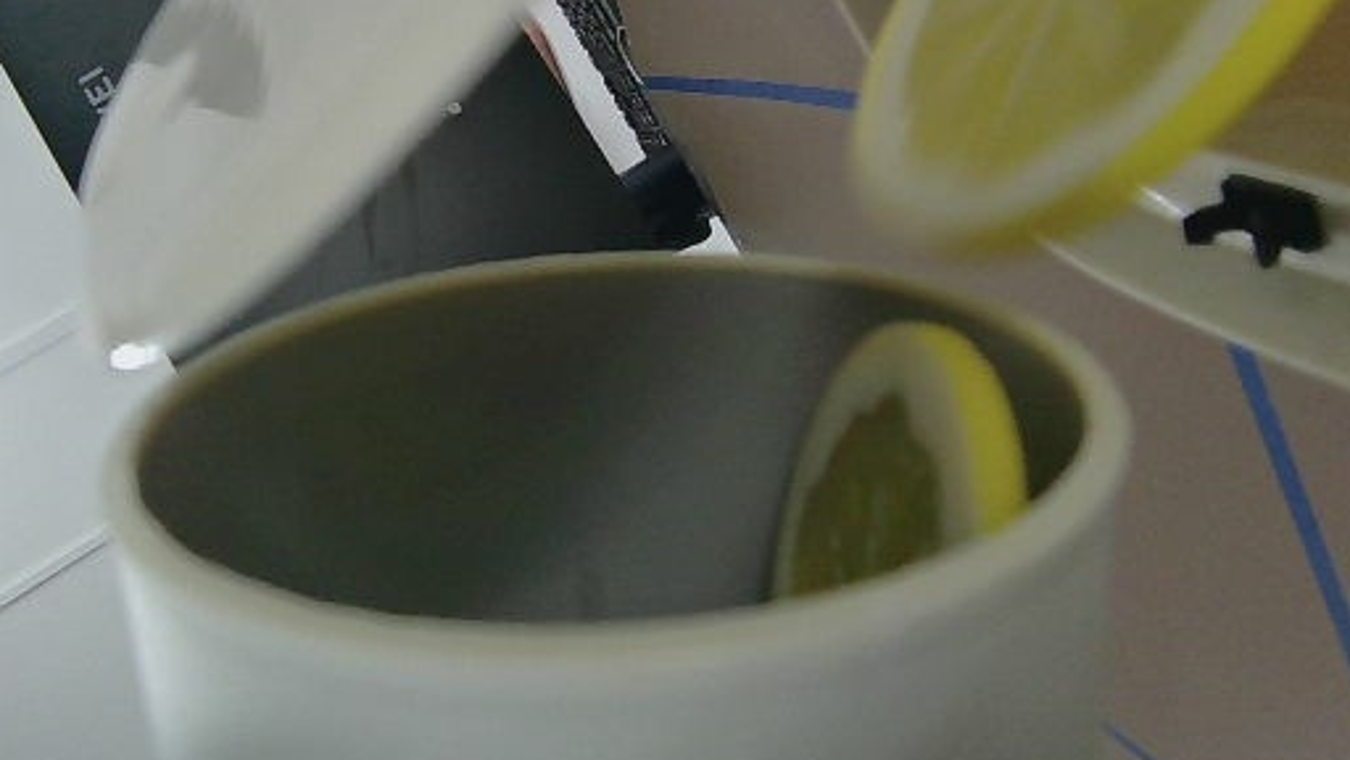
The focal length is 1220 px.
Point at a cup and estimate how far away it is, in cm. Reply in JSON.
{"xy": [446, 526], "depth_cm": 14.2}
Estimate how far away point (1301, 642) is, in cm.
44.1
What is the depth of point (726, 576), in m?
0.141
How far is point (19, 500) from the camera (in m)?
2.556
